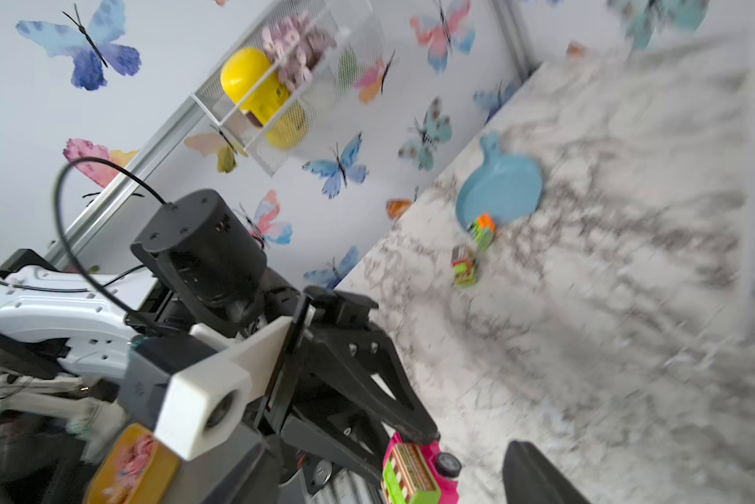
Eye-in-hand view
1. What two moves in the plane perpendicular to the gripper's axis would put the TCP in line with the truck at pixel [415, 488], in inches? A rough figure will do.
Right: 1 inch, then down: 2 inches.
